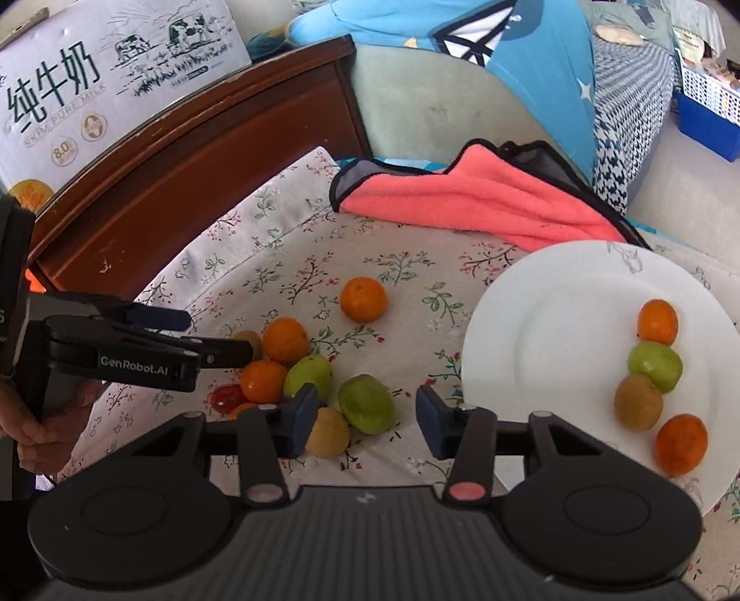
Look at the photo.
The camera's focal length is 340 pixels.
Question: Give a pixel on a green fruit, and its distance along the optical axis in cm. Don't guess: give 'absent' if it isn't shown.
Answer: (655, 366), 13.2 cm

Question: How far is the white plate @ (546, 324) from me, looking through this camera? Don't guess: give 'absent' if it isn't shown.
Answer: 19.6 cm.

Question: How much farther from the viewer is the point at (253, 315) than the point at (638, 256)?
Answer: The gap is 9.1 cm.

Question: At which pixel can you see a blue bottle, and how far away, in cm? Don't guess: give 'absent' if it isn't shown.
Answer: absent

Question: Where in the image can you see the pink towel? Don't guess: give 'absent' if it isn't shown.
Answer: (472, 199)

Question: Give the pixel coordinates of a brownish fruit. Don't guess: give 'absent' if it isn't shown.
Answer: (638, 402)

